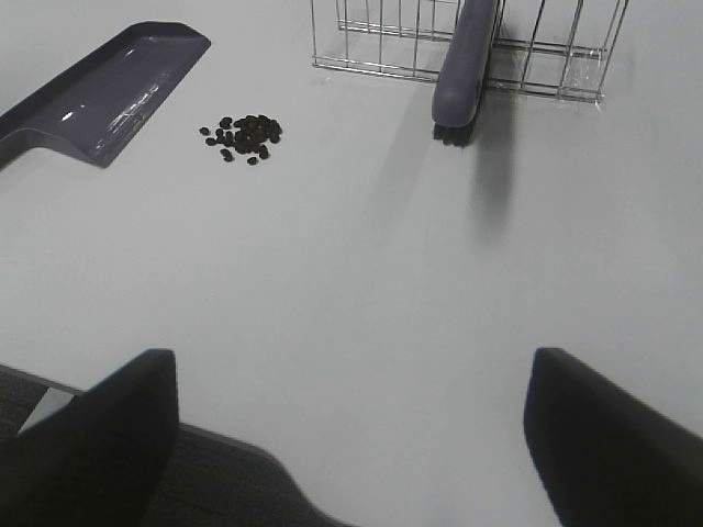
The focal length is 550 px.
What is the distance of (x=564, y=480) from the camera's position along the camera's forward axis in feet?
0.34

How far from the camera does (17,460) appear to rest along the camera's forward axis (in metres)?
0.07

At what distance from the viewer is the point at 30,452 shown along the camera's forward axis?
0.08 meters

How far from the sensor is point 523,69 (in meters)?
0.58

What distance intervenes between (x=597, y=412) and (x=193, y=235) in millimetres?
399

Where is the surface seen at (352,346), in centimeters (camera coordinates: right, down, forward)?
(0.0, 7.1, 38.0)

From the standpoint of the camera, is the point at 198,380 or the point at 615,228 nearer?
the point at 198,380

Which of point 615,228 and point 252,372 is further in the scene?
point 615,228

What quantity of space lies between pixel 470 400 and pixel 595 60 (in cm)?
41.5

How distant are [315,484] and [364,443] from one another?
0.122 feet

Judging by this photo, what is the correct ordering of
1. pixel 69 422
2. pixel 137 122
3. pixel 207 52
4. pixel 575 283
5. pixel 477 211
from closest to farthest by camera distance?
pixel 69 422
pixel 575 283
pixel 477 211
pixel 137 122
pixel 207 52

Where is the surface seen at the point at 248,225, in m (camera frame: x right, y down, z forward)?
(-0.085, -0.016, 0.456)

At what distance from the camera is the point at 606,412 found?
90 mm

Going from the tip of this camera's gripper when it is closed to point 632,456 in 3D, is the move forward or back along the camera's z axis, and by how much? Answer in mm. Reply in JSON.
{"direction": "back", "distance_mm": 38}

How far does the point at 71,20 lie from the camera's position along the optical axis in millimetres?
681

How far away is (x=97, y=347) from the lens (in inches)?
15.33

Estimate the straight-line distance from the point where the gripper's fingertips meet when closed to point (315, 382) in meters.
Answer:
0.25

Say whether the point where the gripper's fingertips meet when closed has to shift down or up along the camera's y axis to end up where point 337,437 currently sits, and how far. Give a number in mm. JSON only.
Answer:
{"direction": "down", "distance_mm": 88}

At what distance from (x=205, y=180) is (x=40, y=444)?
43.1cm

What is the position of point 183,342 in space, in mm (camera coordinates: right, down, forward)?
(-118, 69, 389)

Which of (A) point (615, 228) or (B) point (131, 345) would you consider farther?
(A) point (615, 228)

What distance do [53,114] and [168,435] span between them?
0.55 metres

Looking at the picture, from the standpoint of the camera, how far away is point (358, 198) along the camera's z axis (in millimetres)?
471

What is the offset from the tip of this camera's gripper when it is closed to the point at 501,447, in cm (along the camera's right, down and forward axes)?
(9.0, 9.1, 21.4)

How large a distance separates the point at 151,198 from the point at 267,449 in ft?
0.82

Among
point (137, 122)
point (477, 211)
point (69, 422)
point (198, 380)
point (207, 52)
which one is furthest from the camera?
point (207, 52)

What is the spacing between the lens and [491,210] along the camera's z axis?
0.46m
